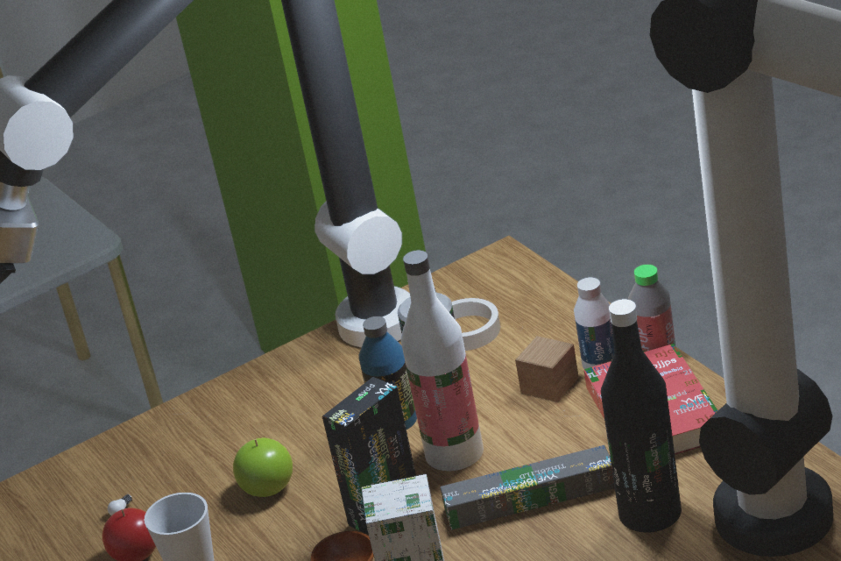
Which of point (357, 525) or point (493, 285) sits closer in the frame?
point (357, 525)

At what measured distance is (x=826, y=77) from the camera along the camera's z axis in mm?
1954

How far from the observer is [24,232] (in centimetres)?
241.8

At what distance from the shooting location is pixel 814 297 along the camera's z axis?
4150mm

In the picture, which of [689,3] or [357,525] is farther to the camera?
[357,525]

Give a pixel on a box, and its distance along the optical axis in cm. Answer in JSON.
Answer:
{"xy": [367, 443], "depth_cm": 241.2}

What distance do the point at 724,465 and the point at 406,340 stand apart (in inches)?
16.75

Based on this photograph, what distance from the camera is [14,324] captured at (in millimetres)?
4586

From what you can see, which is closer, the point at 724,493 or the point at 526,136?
the point at 724,493

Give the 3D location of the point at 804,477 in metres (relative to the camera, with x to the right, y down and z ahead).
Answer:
(0.445, 0.228, 2.319)

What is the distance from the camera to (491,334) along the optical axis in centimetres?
277.0

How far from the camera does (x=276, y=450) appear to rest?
2.540 meters

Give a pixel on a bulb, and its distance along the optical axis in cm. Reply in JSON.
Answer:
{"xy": [119, 504], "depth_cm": 257.7}

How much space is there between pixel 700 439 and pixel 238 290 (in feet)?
7.790

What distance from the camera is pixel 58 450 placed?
13.602 feet

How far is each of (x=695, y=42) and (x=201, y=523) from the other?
2.820 feet

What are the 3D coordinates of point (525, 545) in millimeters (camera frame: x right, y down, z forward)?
(126, 318, 2406)

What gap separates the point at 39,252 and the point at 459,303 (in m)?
1.353

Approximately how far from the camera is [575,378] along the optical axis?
2660mm
